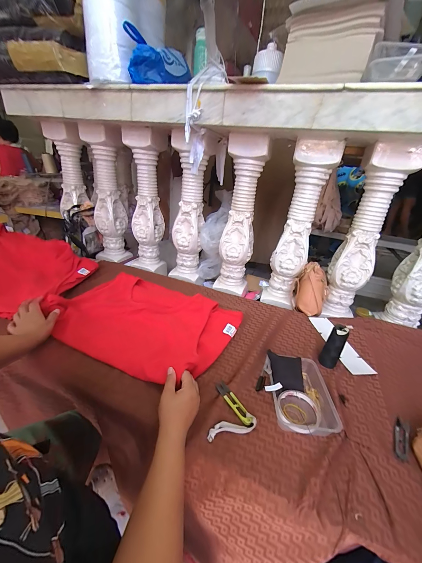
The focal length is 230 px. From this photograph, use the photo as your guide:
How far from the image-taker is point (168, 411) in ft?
1.241

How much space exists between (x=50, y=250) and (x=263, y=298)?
0.805m

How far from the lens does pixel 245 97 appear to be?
585 millimetres

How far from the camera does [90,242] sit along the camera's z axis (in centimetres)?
102.9

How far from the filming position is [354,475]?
0.376 meters

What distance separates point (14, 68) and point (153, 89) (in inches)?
21.03

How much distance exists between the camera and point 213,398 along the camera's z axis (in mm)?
470

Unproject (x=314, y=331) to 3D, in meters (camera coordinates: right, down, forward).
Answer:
(0.318, 0.153, 0.702)

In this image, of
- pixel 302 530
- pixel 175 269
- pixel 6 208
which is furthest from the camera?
pixel 6 208

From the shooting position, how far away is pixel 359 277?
74.0 centimetres

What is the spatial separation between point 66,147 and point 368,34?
1052mm

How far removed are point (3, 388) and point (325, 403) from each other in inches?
32.01

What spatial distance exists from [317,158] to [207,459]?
2.562 ft

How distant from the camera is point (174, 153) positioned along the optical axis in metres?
1.251

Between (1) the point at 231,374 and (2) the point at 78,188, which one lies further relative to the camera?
(2) the point at 78,188

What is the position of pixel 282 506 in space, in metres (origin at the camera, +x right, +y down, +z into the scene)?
(0.106, 0.333, 0.338)

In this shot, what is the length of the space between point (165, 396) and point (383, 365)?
1.888 ft

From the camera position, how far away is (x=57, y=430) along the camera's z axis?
1.653 ft

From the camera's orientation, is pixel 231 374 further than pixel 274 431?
Yes

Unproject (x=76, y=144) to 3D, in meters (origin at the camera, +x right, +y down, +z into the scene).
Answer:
(-0.565, -0.577, 0.959)

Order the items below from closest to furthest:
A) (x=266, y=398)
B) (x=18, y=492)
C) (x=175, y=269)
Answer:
(x=18, y=492) < (x=266, y=398) < (x=175, y=269)

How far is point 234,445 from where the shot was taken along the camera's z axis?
0.398 metres

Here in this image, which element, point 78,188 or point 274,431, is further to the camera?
point 78,188
